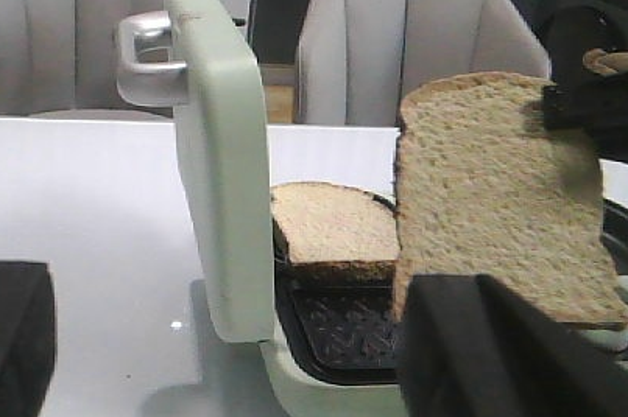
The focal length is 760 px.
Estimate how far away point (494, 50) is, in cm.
142.4
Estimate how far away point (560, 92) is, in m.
0.40
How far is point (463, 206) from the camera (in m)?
0.40
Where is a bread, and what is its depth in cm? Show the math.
Pixel: (500, 195)
Endpoints: (397, 198), (601, 201)
Span in pixels = sqrt((601 - 397)^2 + (201 - 198)^2) = 204 px
Real span: about 10.0 cm
Depth = focal length * real span / span in pixels = 760 * 10.0 / 204 = 37.3 cm
